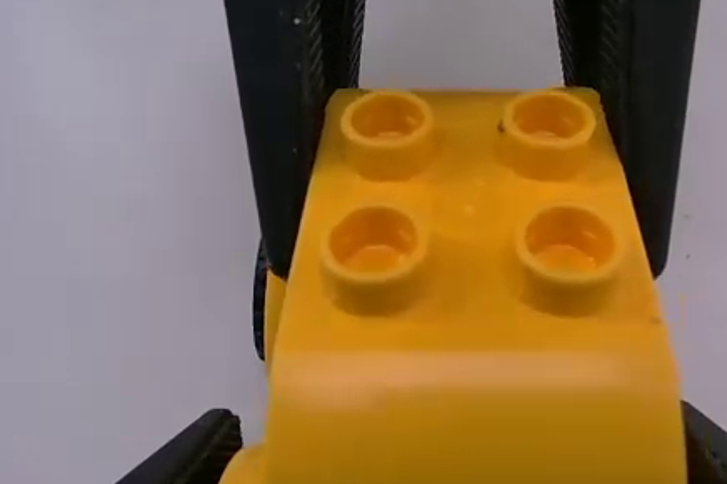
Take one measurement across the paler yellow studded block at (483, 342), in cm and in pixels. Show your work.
Actual span ≈ 3.4 cm
Endpoints: (275, 342), (667, 342)
Span in pixels = 667 - 275 = 392 px
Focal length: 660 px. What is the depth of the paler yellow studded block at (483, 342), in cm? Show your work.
Distance from the camera = focal length · actual span / span in pixels = 660 · 3.4 / 392 = 5.7 cm
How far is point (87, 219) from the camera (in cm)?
13.9
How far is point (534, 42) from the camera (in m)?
0.197
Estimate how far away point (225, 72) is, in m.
0.177
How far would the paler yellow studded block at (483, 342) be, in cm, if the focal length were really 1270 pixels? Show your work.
Distance from the camera = focal length · actual span / span in pixels = 1270 · 3.4 / 392 = 11.0 cm
